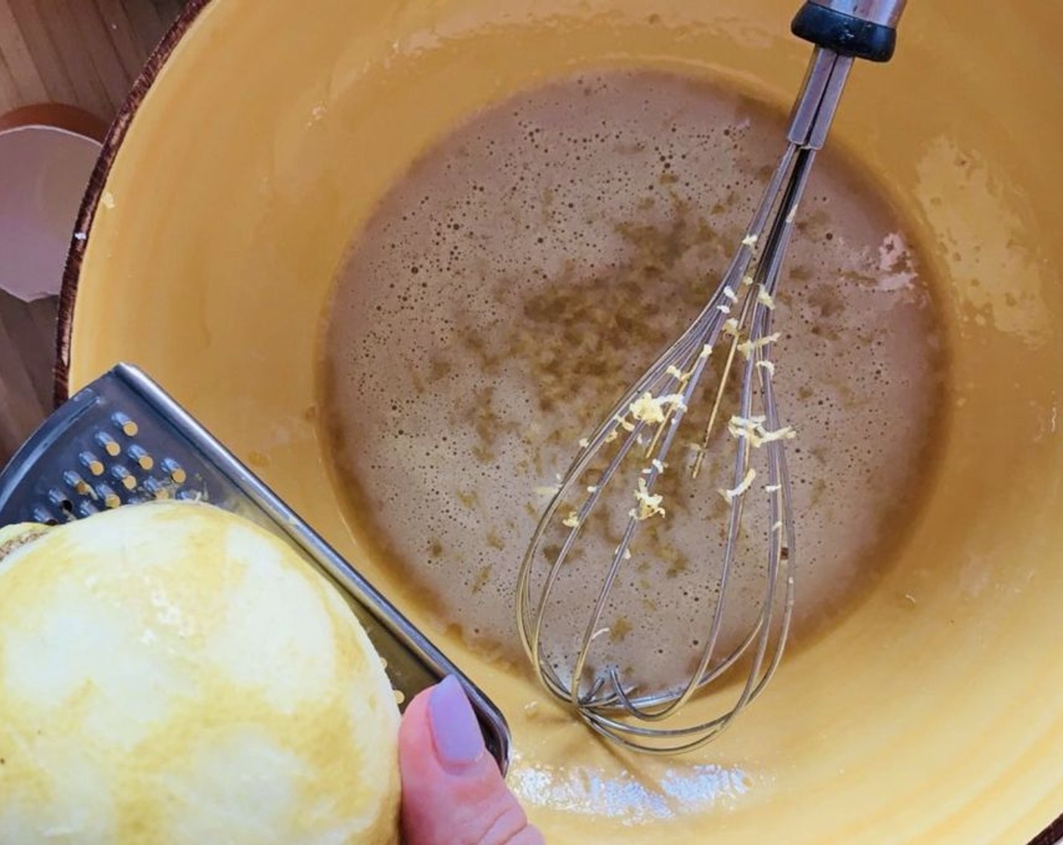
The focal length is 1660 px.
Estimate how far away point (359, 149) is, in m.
0.384
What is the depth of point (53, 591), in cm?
27.4
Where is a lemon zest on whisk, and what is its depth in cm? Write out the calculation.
Pixel: (758, 431)
Endpoints: (727, 425), (796, 436)
Apparent size = √((796 − 727)² + (436 − 425)²) = 70 px
Real size ≈ 1.5 cm
Distance from the camera = focal length × real size ÷ apparent size = 1660 × 1.5 ÷ 70 = 35.6 cm
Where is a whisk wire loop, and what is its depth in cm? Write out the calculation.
Pixel: (655, 447)
Endpoints: (612, 738), (820, 48)
Apparent size = √((820 − 612)² + (738 − 48)²) = 721 px
Real size ≈ 16.4 cm
Distance from the camera = focal length × real size ÷ apparent size = 1660 × 16.4 ÷ 721 = 37.8 cm
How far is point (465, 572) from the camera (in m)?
0.396
